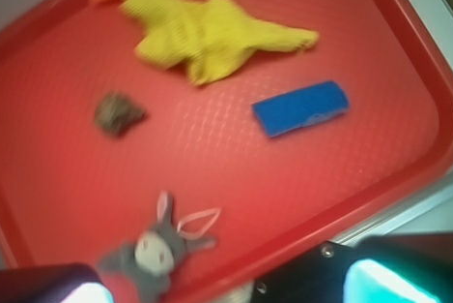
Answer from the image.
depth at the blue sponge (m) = 0.250
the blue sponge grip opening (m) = 0.029
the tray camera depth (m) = 0.288
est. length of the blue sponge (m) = 0.071
